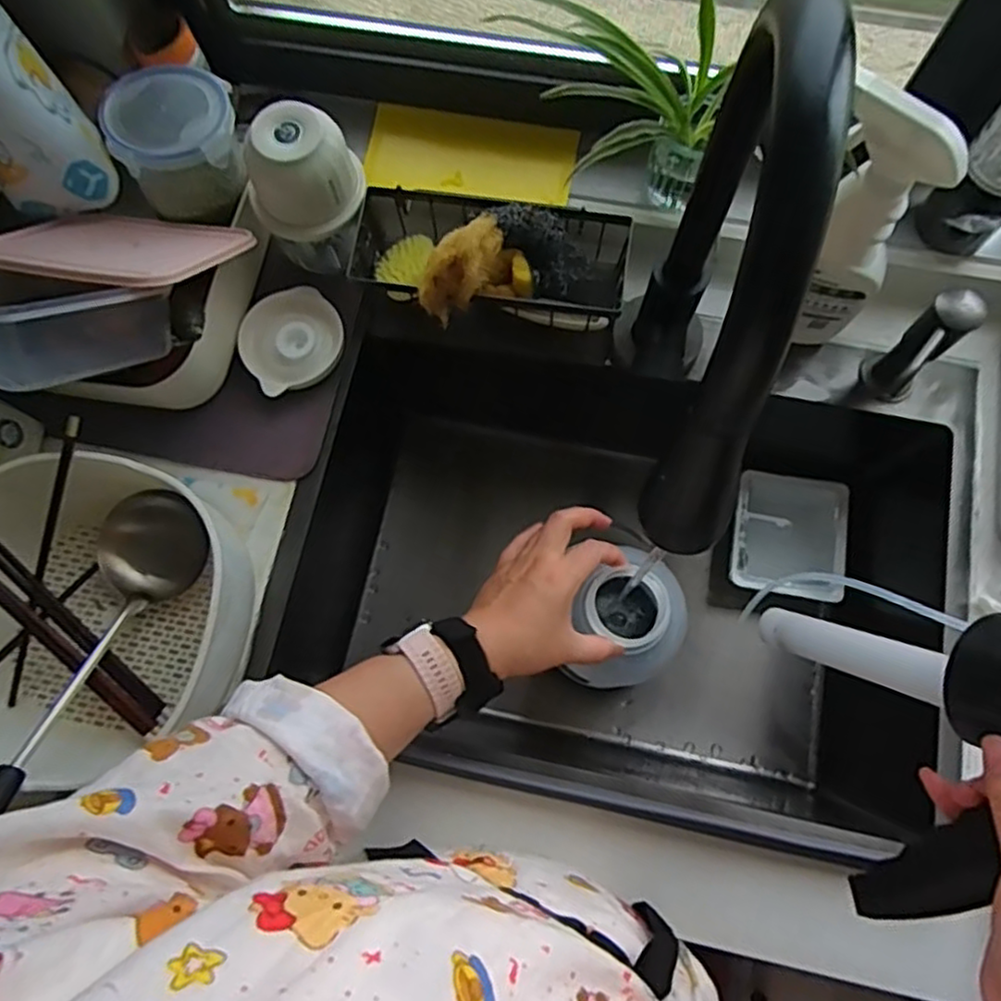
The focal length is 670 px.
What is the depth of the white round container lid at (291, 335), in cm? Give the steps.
Edge pixels: (291, 288), (290, 391)
Physical span: about 9.6 cm
Span in pixels = sqrt((291 - 290)^2 + (391 - 288)^2) = 103 px
Depth = focal length * physical span / span in pixels = 670 * 9.6 / 103 = 62.4 cm
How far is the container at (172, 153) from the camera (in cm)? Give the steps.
Edge pixels: (171, 65), (172, 221)
Physical span: about 13.1 cm
Span in pixels = sqrt((172 - 171)^2 + (221 - 65)^2) = 156 px
Depth = focal length * physical span / span in pixels = 670 * 13.1 / 156 = 56.3 cm
